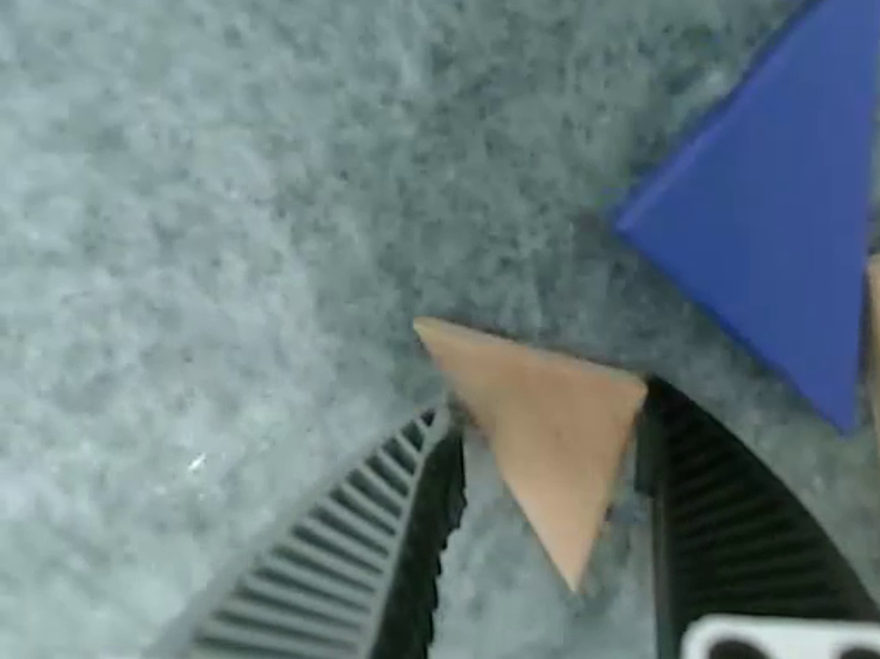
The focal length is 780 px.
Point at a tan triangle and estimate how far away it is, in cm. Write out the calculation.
Location: (555, 449)
Edge pixels: (494, 455), (634, 373)
Apparent size = sqrt((634 - 494)^2 + (455 - 373)^2) = 162 px
Real size ≈ 2.5 cm
Depth = focal length * real size / apparent size = 780 * 2.5 / 162 = 12.0 cm
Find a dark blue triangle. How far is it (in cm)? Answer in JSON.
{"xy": [784, 212], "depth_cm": 10.8}
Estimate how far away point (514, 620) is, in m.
0.14
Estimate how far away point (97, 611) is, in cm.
13.7
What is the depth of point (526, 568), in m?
0.13
